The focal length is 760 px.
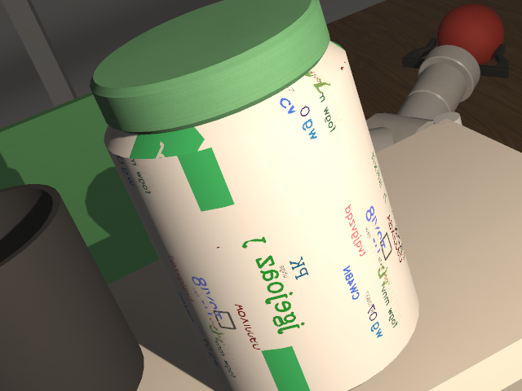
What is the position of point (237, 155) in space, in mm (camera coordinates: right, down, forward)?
(-6, -11, 210)

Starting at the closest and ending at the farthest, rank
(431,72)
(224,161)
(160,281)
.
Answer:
(224,161) → (160,281) → (431,72)

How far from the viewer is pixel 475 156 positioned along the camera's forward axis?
36.6 centimetres

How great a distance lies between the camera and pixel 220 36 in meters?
0.226

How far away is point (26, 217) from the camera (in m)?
0.312

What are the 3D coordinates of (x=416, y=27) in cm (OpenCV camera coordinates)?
(89.2, -96.7, 438.1)

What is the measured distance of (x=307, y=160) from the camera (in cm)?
21.7

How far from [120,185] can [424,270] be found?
99.7cm

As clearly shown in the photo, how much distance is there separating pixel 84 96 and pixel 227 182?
40.41 inches

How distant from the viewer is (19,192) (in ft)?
1.002

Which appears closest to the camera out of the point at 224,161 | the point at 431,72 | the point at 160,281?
the point at 224,161

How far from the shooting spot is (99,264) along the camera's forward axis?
1.303 m

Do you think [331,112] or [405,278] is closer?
[331,112]

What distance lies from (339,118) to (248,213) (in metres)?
0.039

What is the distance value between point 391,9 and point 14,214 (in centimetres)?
475.2

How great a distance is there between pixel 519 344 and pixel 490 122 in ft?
9.836

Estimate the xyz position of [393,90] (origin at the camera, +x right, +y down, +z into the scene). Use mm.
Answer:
(646, -515, 3718)

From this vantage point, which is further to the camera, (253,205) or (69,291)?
(69,291)

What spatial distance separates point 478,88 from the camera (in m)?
3.421

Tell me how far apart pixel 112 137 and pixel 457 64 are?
2.418ft

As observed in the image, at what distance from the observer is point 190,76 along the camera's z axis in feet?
0.668

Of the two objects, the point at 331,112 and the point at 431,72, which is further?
the point at 431,72

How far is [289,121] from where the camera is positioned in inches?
8.29
